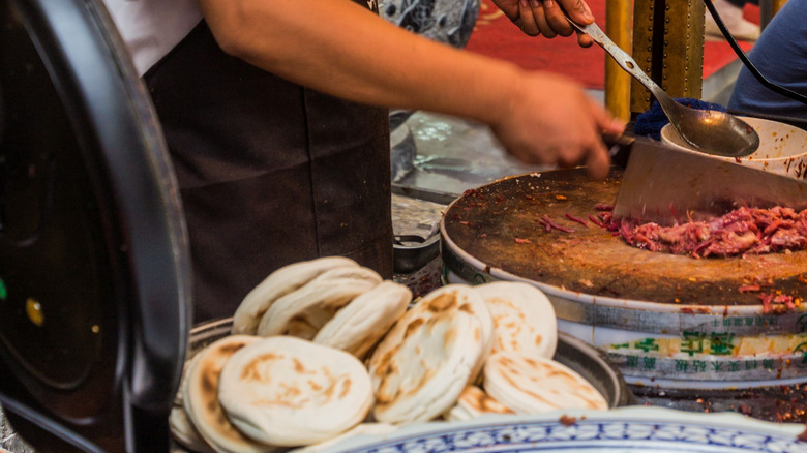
<question>The round flatbread located at [295, 392] or the metal ladle located at [680, 115], farther from camera? Tell me briefly.</question>
<answer>the metal ladle</answer>
<question>I'm wondering how far the round flatbread located at [295, 392] is from the point at [231, 70]. Answer in millimetres. A rough figure will do. Tell me briefly.</question>
<answer>That's roughly 537 mm.</answer>
<question>Tell me how much more distant the point at [495, 194] is than the point at [235, 27]. Answer in millimetres. A rough figure will do. Tell me briefly.</question>
<answer>342 mm.</answer>
